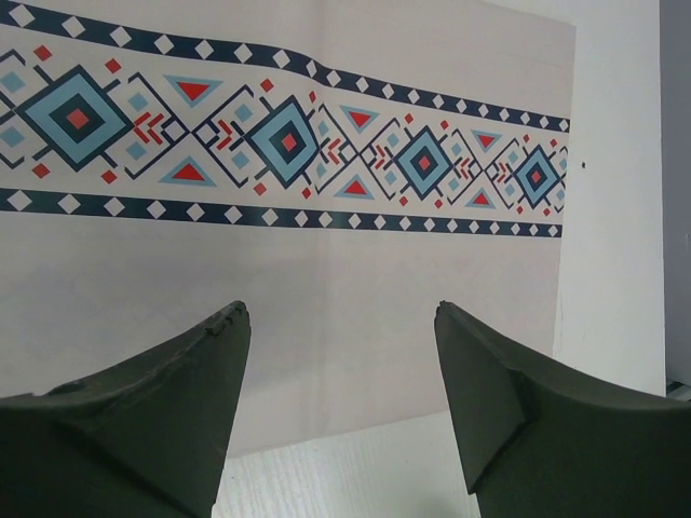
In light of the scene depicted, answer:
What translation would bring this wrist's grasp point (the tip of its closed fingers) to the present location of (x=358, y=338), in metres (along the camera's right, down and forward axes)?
(0.009, 0.030, 0.111)

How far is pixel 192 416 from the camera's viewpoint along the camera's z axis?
9.4 centimetres

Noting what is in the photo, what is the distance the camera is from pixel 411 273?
27.0 centimetres

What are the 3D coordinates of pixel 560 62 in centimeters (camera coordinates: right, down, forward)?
(15.5, -14.5, 30.2)

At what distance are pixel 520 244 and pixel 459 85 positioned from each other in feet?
0.395

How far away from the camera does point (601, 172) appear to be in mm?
334

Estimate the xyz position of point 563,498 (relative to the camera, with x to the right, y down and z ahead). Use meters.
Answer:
(0.035, 0.039, 0.068)

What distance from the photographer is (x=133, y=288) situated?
206 mm

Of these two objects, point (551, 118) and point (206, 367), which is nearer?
point (206, 367)

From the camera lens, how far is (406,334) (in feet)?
0.900

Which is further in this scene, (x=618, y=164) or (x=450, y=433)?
(x=618, y=164)

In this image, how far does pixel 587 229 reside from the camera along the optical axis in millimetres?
334

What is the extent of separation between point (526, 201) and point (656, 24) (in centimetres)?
19.8

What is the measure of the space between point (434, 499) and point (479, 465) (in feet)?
0.767

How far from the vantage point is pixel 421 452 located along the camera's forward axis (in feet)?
0.954

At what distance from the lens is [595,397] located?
6.8 centimetres

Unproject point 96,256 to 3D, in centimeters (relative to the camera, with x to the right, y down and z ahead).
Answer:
(-11.9, -0.3, 19.7)

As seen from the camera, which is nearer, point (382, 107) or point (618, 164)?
point (382, 107)

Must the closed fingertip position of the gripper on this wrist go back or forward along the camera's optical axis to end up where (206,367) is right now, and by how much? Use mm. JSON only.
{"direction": "back", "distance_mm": 46}

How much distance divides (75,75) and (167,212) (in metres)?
0.071

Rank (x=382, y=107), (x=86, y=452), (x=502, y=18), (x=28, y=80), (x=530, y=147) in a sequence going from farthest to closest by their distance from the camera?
1. (x=530, y=147)
2. (x=502, y=18)
3. (x=382, y=107)
4. (x=28, y=80)
5. (x=86, y=452)

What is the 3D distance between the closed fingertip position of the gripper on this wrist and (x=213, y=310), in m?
0.101

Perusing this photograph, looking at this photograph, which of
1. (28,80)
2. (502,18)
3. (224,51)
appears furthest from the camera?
(502,18)

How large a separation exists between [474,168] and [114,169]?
0.700ft

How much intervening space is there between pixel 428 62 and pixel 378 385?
8.08 inches

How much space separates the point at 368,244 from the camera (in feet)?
0.838

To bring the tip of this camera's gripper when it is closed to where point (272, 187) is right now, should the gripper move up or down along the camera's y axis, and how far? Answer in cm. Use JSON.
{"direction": "up", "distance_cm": 5.8}
